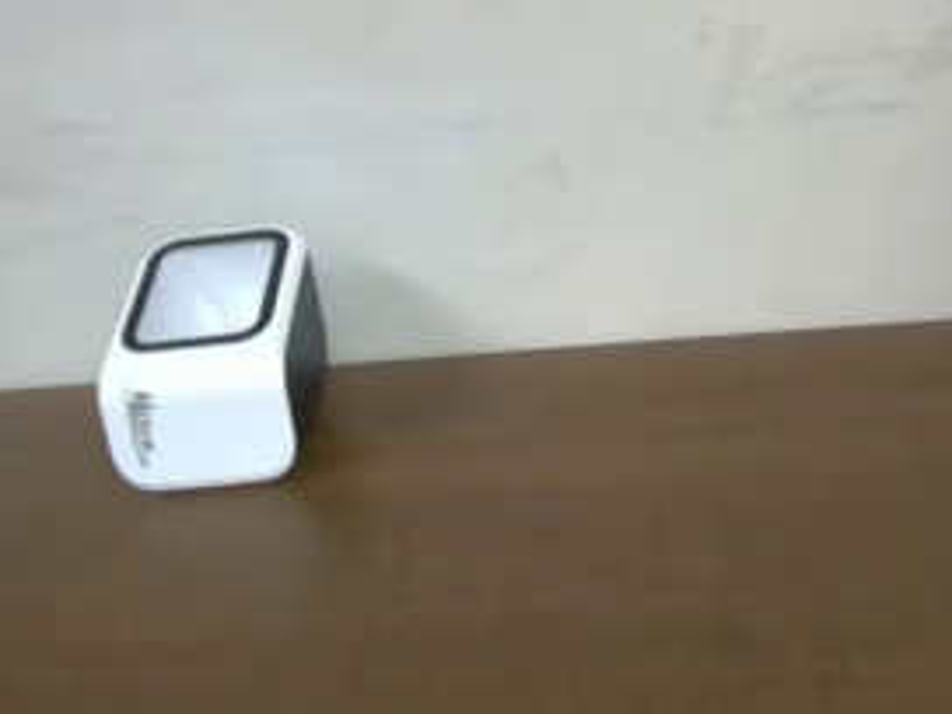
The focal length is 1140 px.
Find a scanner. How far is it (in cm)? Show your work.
Location: (215, 365)
Endpoints: (106, 358), (327, 358)
Span in pixels = 327 - 106 = 221 px
Actual span ≈ 10.5 cm
Distance from the camera = focal length · actual span / span in pixels = 1140 · 10.5 / 221 = 54.2 cm
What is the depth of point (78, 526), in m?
0.53
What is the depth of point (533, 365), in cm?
62.3
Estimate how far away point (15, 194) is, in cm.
63.1
